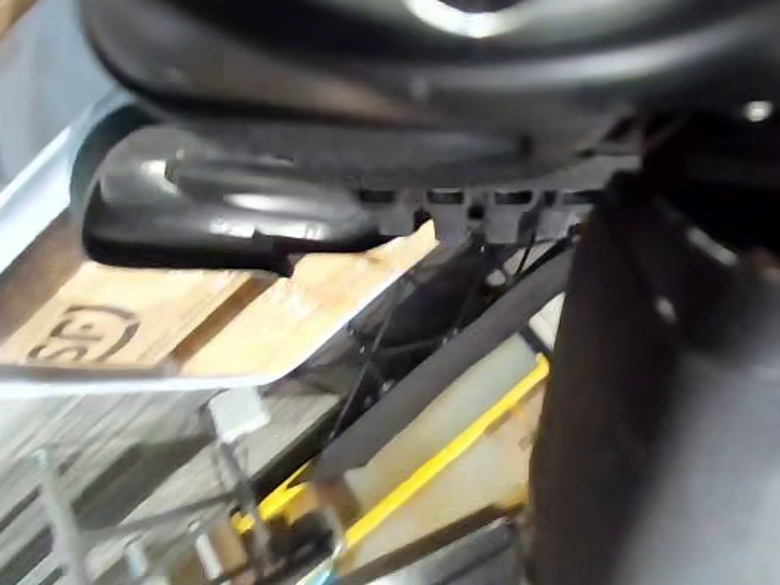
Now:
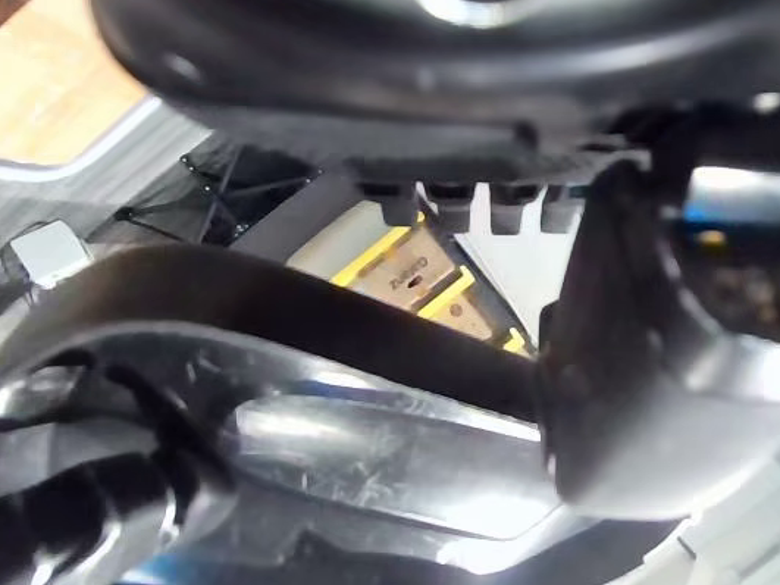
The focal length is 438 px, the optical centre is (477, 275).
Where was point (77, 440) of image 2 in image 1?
out of view
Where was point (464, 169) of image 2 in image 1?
on the gripper
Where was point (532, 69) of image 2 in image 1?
moved
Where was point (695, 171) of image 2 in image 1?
moved
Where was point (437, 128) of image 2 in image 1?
on the gripper
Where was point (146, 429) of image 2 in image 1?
out of view
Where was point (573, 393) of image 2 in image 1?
on the gripper
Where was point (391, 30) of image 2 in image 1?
on the gripper
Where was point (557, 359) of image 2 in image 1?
on the gripper
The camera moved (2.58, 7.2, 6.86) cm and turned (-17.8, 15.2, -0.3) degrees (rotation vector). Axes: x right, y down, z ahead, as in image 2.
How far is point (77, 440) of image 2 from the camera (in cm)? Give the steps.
Match in image 1: out of view, so can't triangulate
Estimated depth ≈ 11.2 cm
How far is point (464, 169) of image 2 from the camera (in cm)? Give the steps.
Match in image 1: it moves with the camera, so can't triangulate
Estimated depth ≈ 6.5 cm
